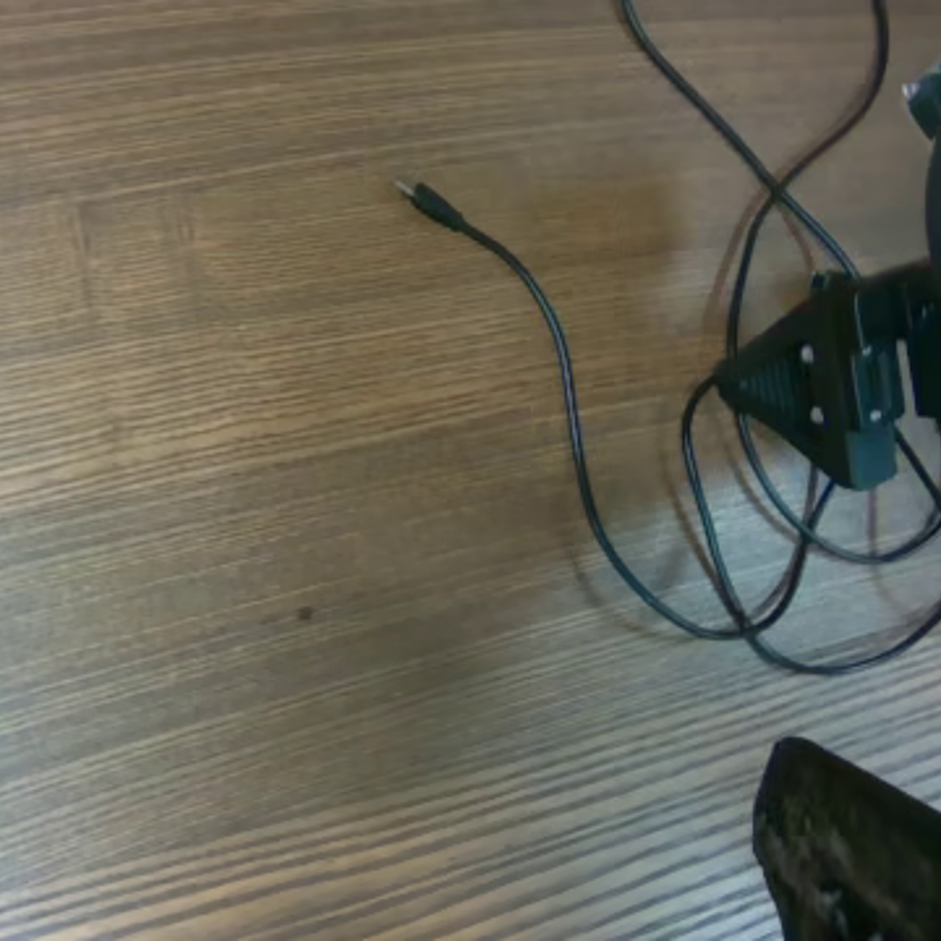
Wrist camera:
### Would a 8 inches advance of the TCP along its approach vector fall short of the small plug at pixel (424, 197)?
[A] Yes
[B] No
A

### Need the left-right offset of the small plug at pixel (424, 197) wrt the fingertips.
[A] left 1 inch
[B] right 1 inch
B

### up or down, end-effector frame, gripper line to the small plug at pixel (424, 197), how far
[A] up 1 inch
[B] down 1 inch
A

